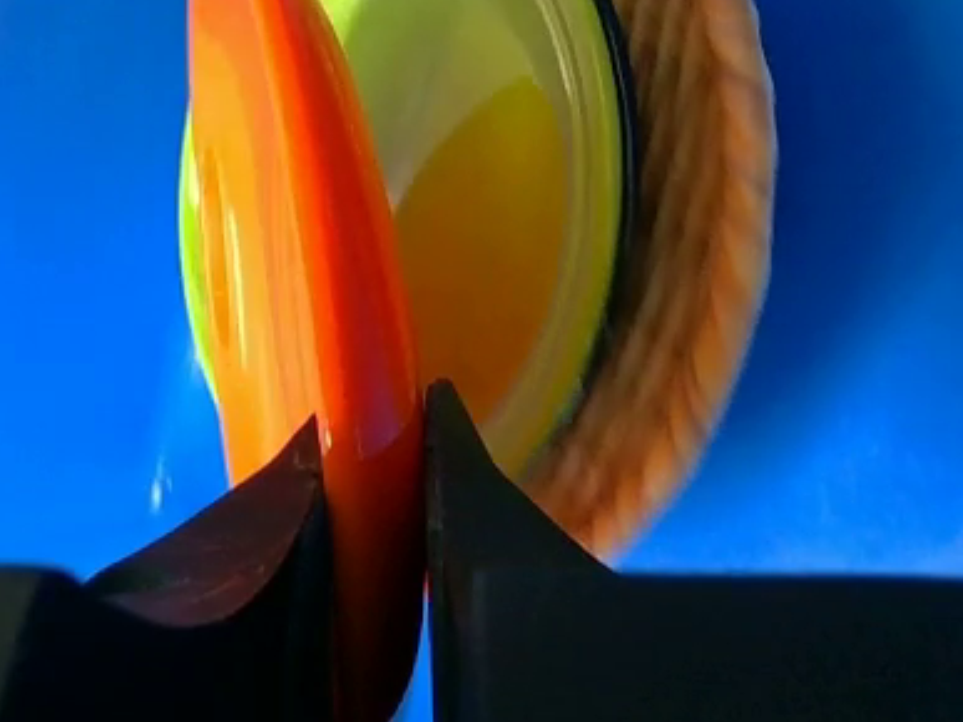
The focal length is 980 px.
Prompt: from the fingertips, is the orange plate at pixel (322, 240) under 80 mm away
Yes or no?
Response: yes

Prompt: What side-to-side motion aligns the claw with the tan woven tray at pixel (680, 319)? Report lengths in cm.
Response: right: 4.8 cm

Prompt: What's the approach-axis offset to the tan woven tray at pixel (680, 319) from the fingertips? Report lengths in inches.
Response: roughly 0.8 in

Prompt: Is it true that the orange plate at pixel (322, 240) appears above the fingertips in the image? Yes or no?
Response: yes

